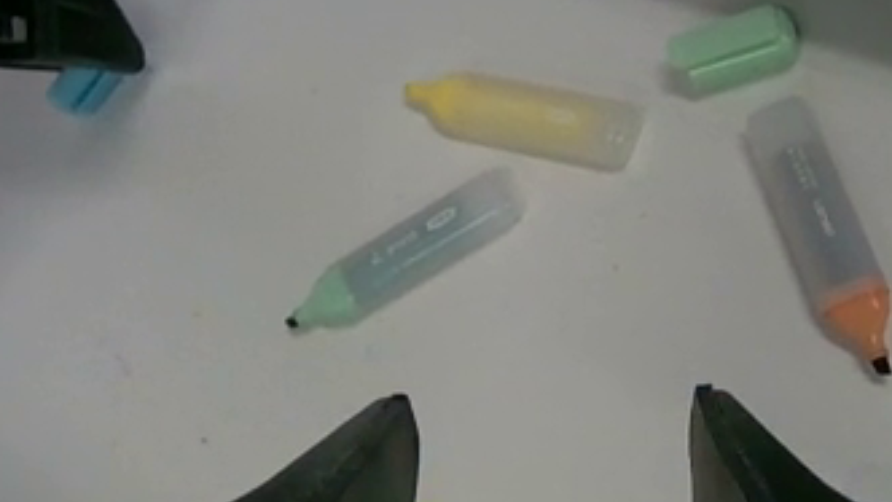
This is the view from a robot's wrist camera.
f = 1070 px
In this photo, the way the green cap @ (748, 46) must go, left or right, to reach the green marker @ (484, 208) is left.
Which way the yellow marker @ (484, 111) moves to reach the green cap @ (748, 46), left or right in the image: right.
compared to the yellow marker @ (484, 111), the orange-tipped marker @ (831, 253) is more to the right in this shot.
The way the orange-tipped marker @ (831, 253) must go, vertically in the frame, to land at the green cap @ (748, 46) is up.
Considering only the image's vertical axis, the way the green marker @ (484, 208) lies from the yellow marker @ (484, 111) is down.
